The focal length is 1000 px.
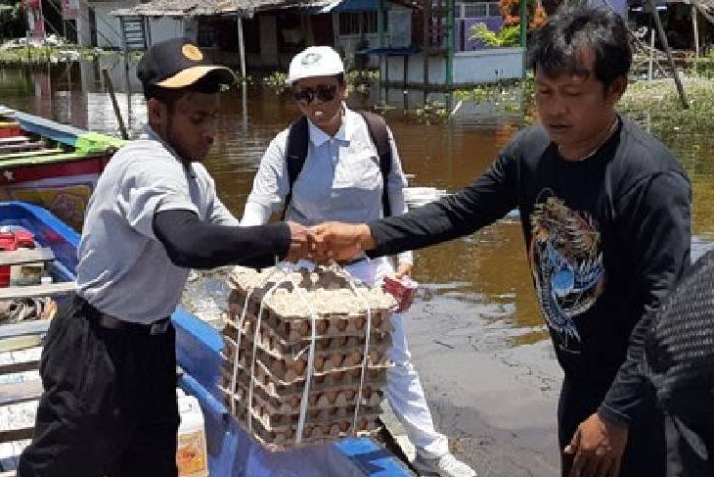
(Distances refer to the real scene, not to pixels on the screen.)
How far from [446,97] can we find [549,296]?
20.5 metres

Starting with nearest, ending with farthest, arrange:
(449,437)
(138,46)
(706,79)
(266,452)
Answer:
(266,452)
(449,437)
(706,79)
(138,46)

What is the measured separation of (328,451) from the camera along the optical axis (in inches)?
122

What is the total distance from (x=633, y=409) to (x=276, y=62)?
3193cm

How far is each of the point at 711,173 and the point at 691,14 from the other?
1546 cm

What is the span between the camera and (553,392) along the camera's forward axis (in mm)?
6318

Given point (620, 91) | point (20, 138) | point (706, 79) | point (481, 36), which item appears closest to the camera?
point (620, 91)

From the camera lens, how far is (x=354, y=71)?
29.4 metres

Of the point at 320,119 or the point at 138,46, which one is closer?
the point at 320,119

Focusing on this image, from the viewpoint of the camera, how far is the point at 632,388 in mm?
2243

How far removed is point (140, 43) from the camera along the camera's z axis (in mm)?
40407

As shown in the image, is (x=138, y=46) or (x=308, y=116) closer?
(x=308, y=116)

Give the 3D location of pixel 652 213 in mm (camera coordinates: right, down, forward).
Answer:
(680, -57, 2346)

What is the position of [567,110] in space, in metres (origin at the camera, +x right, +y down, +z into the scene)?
(0.51, -0.31, 2.46)

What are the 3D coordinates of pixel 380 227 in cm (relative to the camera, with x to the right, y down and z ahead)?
(7, -3, 298)

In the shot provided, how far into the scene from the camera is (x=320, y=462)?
314 cm

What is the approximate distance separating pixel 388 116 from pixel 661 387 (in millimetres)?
19982

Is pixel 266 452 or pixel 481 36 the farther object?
pixel 481 36

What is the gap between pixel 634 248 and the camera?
2386 millimetres

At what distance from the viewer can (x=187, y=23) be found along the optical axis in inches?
1430

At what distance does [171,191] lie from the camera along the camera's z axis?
8.37 feet

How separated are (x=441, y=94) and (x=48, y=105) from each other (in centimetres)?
962

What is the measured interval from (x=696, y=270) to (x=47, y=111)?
2361 centimetres
